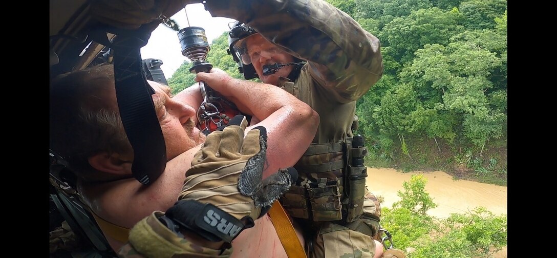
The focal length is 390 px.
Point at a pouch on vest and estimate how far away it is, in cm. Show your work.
Pixel: (355, 178)
Opposite edges: (353, 220), (358, 136)
Size in pixels = sqrt((358 - 353)**2 + (220 - 136)**2) = 84 px
True size ~ 23.1 cm
Depth = focal length * true size / size in pixels = 390 * 23.1 / 84 = 107.2 cm
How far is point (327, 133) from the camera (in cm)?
100.5
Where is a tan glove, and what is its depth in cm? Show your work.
Pixel: (228, 183)
Opposite edges: (196, 231), (265, 130)
Size in pixels = sqrt((265 - 196)**2 + (231 - 130)**2) = 122 px
True size ~ 19.8 cm
Depth = focal length * true size / size in pixels = 390 * 19.8 / 122 = 63.3 cm
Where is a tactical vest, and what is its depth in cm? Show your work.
Pixel: (326, 175)
Opposite edges: (304, 66), (335, 219)
Size in pixels = sqrt((335 - 304)**2 + (219 - 66)**2) = 156 px
True size ~ 40.8 cm
Depth = focal length * true size / size in pixels = 390 * 40.8 / 156 = 102.0 cm
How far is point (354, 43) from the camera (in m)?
0.80
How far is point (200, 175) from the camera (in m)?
0.62
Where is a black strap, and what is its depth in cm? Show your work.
Pixel: (138, 104)
Opposite edges: (127, 31), (150, 182)
Size in pixels = sqrt((150 - 127)**2 + (182 - 31)**2) = 153 px
True size ~ 25.0 cm
Depth = focal length * true size / size in pixels = 390 * 25.0 / 153 = 63.7 cm
